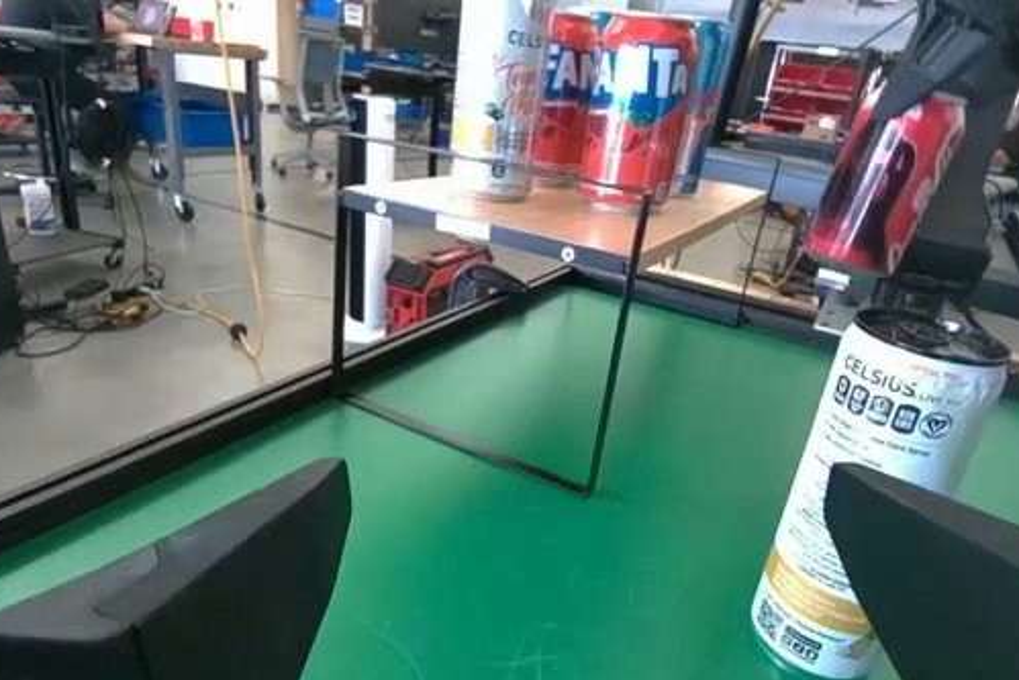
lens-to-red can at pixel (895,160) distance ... 42 centimeters
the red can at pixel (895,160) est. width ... 6 centimeters
